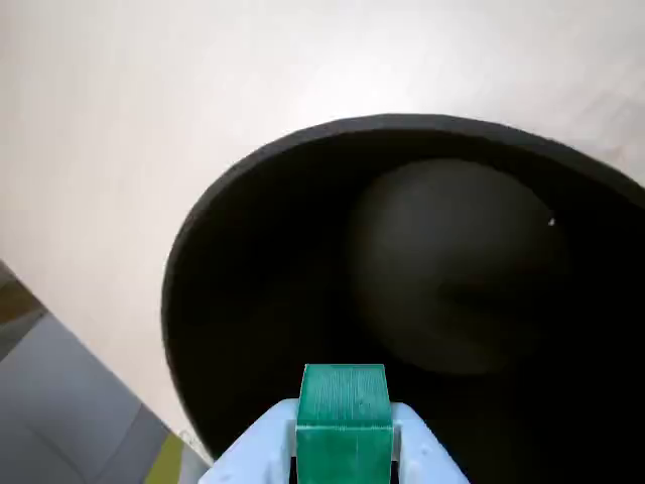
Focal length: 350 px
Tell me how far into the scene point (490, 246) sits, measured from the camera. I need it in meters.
Point (490, 246) sits about 0.146 m away.

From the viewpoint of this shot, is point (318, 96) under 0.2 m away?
yep

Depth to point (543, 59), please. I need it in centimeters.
Roughly 11.4 cm.

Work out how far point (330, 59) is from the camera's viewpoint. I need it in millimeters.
The depth is 141 mm.

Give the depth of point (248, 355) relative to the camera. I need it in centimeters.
I'd say 14.5 cm.

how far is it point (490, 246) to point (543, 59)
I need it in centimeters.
I'd say 6.8 cm.

